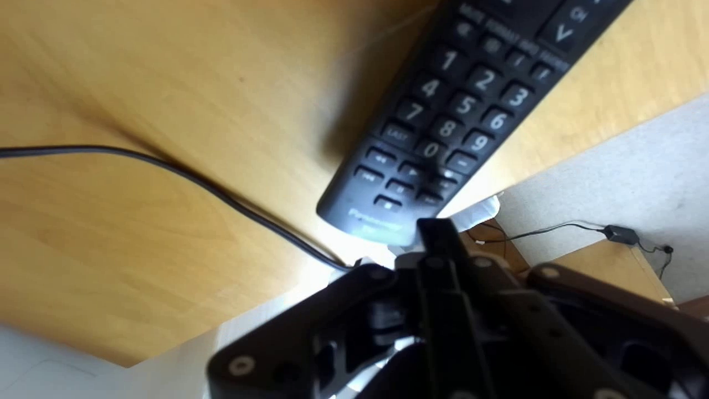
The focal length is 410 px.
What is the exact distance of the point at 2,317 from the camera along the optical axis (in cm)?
26.7

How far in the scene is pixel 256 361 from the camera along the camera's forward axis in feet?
0.28

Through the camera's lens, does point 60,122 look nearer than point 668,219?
Yes

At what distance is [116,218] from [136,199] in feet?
0.07

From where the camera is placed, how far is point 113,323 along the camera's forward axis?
0.28 m

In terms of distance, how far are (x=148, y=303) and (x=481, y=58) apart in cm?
24.4

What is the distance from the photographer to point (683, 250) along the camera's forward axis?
1.42m

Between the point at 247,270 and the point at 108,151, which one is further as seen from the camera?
the point at 247,270

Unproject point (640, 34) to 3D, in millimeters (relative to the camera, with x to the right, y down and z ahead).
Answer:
(102, -60, 147)

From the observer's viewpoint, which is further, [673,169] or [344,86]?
[673,169]

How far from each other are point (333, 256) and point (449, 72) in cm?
13.2

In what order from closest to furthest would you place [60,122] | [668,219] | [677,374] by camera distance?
[677,374]
[60,122]
[668,219]

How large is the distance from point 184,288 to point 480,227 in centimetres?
120.4

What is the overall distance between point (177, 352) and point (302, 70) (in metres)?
0.32

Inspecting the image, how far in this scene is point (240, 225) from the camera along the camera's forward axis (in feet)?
0.69

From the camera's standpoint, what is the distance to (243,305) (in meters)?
0.26

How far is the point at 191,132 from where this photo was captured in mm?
172

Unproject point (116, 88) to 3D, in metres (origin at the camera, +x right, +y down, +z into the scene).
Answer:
(-0.094, -0.044, 0.157)

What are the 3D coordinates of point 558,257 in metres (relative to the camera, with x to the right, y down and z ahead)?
(0.711, 0.199, 1.444)

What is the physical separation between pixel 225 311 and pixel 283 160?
134mm

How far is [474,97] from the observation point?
0.447ft

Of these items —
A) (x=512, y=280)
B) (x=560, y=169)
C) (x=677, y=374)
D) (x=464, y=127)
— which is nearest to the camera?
(x=677, y=374)

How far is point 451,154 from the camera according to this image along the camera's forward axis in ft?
0.50
